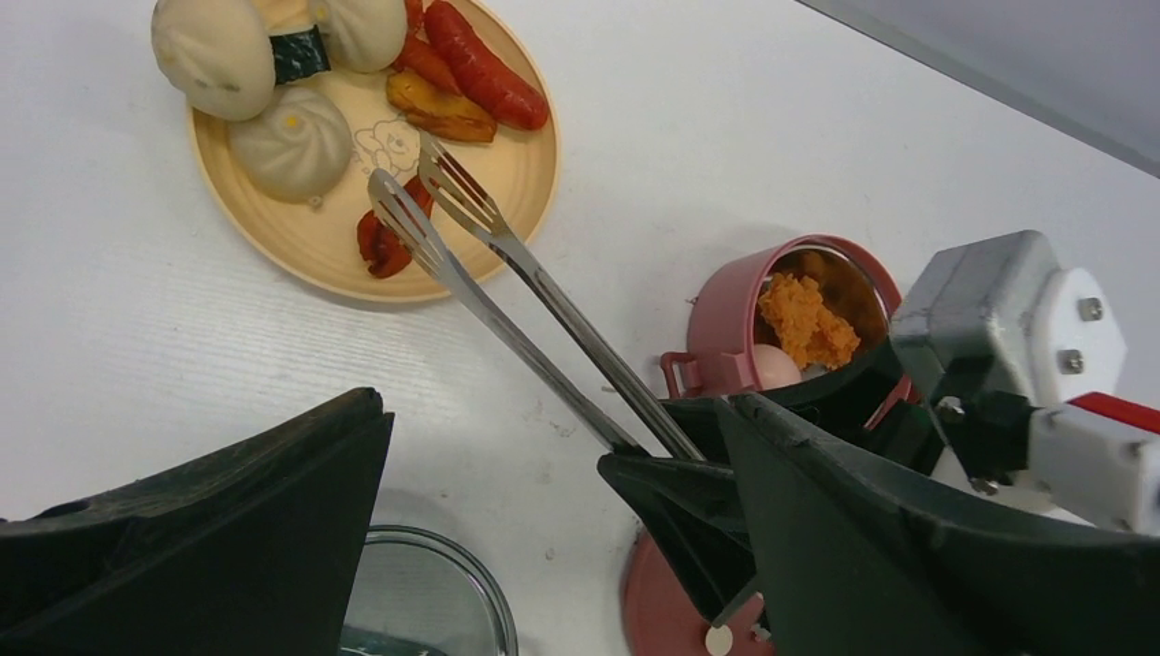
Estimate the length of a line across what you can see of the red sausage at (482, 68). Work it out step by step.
True size: about 2.8 cm
Endpoints: (462, 89), (496, 56)
Apparent size = sqrt((496 - 462)^2 + (89 - 56)^2) = 47 px
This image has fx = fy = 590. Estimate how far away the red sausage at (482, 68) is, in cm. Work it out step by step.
Distance = focal length * true size / apparent size = 590 * 2.8 / 47 = 35.1 cm
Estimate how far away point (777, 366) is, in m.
0.393
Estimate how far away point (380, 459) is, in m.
0.143
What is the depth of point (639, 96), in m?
0.428
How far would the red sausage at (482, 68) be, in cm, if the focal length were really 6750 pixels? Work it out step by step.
Distance = focal length * true size / apparent size = 6750 * 2.8 / 47 = 402.1 cm
